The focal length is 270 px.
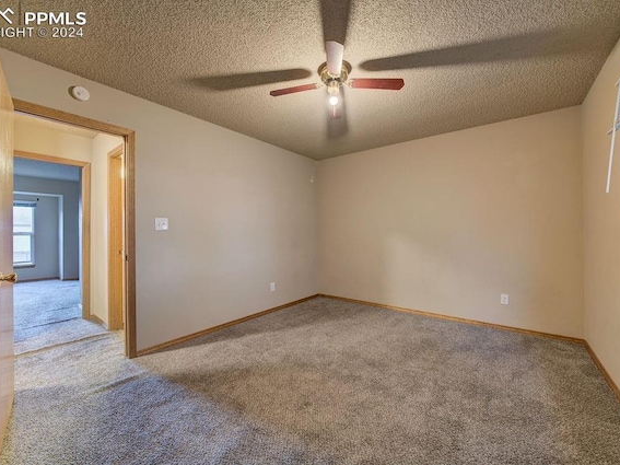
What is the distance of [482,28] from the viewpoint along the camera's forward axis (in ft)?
5.77

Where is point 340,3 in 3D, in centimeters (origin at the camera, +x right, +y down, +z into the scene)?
(16, -127, 153)

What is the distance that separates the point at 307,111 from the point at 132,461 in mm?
3009

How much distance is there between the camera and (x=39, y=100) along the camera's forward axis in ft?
6.44

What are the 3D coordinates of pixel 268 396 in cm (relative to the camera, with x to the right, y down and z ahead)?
(-30, 115, 191)

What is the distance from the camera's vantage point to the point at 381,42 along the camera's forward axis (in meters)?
1.86

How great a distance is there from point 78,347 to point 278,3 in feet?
11.2

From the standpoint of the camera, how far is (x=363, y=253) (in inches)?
171

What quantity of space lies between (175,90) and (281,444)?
2811 mm

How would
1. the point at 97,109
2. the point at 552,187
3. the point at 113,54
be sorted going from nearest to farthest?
1. the point at 113,54
2. the point at 97,109
3. the point at 552,187

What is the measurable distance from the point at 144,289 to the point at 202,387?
1.14m

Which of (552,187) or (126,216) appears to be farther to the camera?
(552,187)

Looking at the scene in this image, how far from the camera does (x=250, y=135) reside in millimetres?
3601

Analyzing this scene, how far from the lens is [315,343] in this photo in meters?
2.83

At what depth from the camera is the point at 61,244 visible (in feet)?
22.6

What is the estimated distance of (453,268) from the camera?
11.8ft

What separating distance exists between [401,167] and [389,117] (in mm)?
1044

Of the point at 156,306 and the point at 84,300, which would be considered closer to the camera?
the point at 156,306

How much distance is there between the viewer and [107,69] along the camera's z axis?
2078 millimetres

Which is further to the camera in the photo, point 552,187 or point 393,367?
point 552,187

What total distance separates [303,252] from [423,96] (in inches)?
110

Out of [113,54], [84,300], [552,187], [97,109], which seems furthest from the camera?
[84,300]

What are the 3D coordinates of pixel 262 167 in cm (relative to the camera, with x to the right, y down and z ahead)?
(-68, -92, 387)
